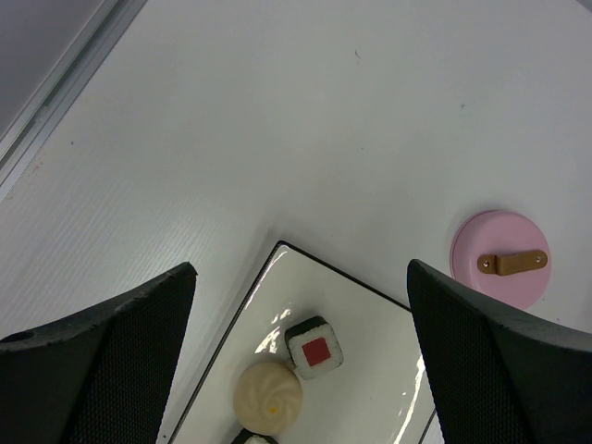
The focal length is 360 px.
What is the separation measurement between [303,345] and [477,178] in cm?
25.6

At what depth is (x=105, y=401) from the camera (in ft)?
0.269

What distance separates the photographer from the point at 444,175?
1.260ft

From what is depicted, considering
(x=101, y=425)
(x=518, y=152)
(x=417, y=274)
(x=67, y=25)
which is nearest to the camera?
(x=101, y=425)

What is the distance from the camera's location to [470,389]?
0.303 ft

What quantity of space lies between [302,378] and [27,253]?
261mm

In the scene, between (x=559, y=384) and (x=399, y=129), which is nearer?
(x=559, y=384)

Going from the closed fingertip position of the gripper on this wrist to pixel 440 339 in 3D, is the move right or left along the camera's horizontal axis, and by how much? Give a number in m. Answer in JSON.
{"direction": "right", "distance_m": 0.045}

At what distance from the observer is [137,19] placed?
333 millimetres

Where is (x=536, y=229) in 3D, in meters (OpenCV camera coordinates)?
(0.247, 0.007, 0.377)

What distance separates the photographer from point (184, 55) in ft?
1.112

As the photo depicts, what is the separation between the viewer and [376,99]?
375 mm

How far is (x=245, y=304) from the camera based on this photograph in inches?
12.69

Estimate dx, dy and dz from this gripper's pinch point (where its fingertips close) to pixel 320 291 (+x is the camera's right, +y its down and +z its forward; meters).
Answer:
(0.019, 0.045, 0.188)

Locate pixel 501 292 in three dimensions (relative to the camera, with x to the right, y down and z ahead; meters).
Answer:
(0.202, 0.070, 0.363)

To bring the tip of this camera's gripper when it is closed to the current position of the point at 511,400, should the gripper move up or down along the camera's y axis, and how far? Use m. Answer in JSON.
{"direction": "down", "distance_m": 0.018}

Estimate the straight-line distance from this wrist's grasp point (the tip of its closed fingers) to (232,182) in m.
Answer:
0.208

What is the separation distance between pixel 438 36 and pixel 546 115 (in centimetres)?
15.6

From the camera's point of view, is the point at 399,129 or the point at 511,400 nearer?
the point at 511,400

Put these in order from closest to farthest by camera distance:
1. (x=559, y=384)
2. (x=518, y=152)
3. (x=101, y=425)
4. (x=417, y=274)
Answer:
(x=559, y=384) < (x=101, y=425) < (x=417, y=274) < (x=518, y=152)

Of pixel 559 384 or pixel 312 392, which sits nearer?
pixel 559 384

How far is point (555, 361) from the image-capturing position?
61 mm

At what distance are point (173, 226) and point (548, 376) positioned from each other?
309 millimetres

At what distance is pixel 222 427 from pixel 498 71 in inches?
18.26

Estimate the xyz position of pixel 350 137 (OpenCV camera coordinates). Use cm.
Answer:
(4.9, -8.7, 36.6)

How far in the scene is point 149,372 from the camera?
0.343ft
